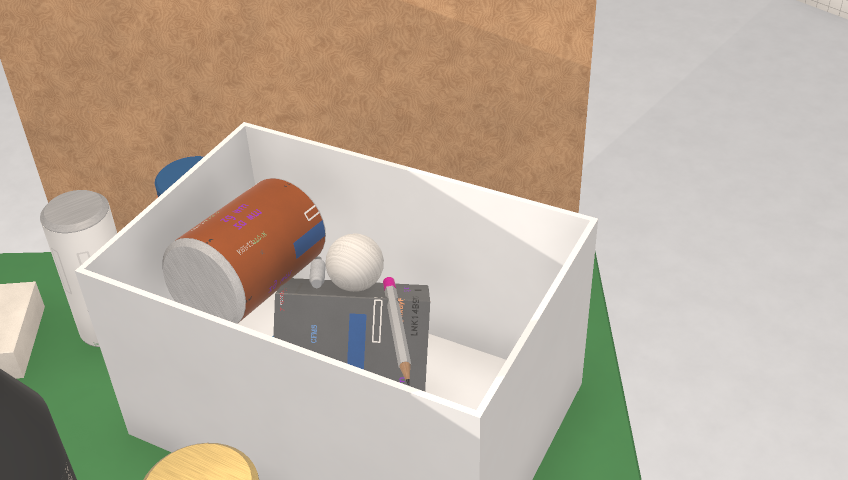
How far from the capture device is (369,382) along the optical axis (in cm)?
61.0

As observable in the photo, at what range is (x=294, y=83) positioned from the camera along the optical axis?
3.386 ft

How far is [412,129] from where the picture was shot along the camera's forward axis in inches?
42.03

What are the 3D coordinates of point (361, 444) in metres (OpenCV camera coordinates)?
(-0.040, 0.131, 0.655)

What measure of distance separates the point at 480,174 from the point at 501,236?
13.69 inches

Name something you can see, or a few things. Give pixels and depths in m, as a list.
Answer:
- can (245, 250): 0.719 m
- ball (354, 262): 0.732 m

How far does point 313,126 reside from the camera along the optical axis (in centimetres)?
106.5

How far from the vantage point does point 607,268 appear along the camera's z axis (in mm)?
2200

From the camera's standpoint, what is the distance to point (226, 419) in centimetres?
71.5

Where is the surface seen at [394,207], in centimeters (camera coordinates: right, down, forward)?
(-2.3, -2.5, 79.8)

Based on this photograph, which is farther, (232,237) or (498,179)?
(498,179)

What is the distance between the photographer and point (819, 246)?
223.5 centimetres

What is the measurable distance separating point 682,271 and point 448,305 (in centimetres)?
144.9

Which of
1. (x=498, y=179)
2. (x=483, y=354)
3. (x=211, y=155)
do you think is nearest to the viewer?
(x=211, y=155)

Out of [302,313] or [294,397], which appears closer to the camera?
[294,397]

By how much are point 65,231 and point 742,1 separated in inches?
108.02

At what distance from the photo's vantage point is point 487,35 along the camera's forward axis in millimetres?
998

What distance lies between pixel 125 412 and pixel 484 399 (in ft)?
1.067
